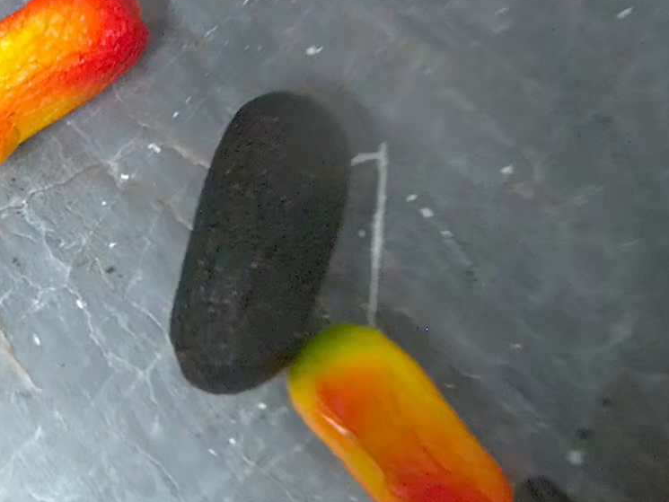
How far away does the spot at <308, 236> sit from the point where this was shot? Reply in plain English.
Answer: It's about 7.2 inches away.
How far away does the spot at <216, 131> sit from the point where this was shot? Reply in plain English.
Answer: It's about 8.6 inches away.
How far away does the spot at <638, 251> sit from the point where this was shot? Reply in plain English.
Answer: It's about 9.5 inches away.
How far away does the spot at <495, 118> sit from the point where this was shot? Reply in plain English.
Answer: It's about 9.3 inches away.
